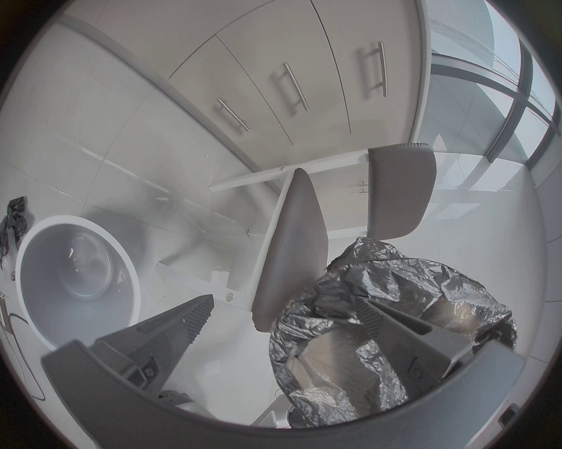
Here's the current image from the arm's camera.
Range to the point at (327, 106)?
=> 370mm
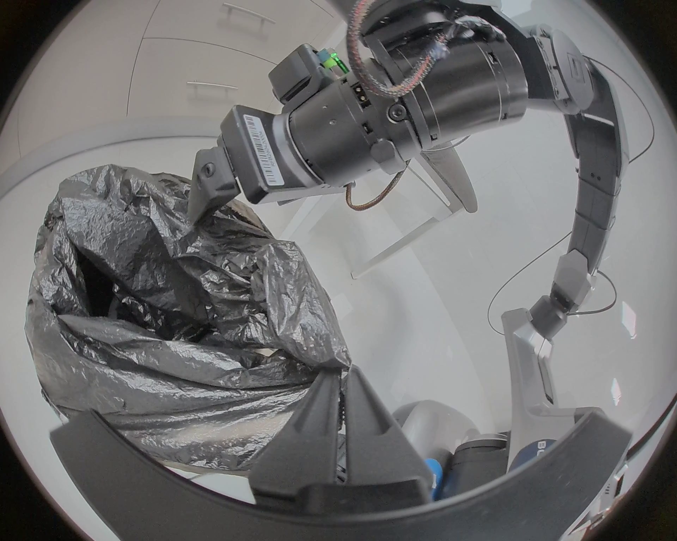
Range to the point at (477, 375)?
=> 1096mm
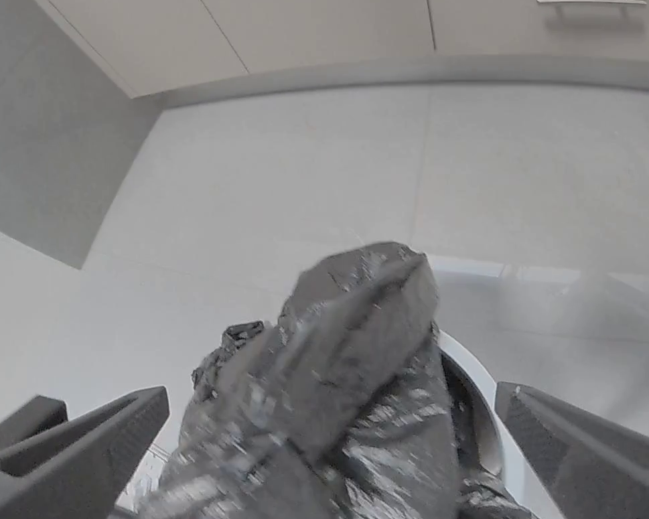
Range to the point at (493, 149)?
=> 524mm
